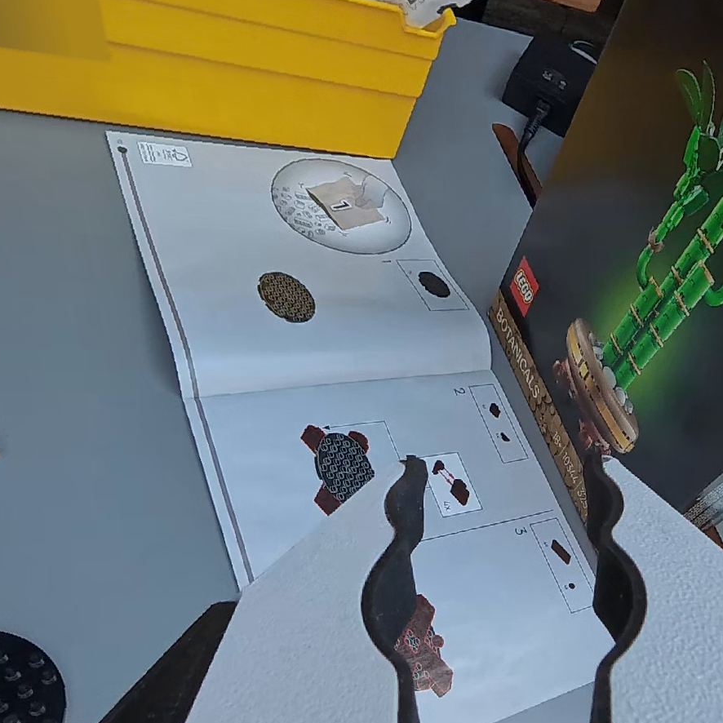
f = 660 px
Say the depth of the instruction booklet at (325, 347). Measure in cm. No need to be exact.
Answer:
The instruction booklet at (325, 347) appears at a camera distance of 38 centimetres.
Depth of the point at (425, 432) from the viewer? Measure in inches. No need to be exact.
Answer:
In camera coordinates, the point at (425, 432) has a depth of 15 inches.
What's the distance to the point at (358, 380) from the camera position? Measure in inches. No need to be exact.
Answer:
The z-distance from the camera to the point at (358, 380) is 15 inches.
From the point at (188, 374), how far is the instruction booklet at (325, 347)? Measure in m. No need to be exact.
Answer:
Between the point at (188, 374) and the instruction booklet at (325, 347), the distance is 0.07 metres.
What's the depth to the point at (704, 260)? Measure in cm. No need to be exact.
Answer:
Measured from the camera, the point at (704, 260) is 26 centimetres away.
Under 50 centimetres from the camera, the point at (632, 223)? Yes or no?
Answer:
Yes
